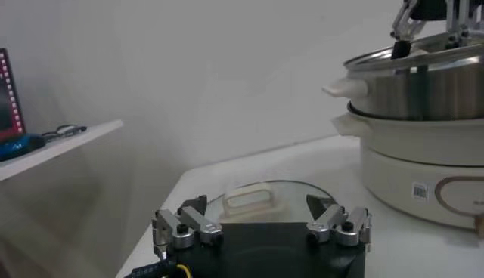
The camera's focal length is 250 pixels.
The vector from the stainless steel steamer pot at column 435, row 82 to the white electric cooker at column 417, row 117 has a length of 4 centimeters.
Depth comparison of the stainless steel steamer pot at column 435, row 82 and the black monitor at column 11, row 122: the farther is the black monitor.
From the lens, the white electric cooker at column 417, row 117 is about 28 centimeters away.
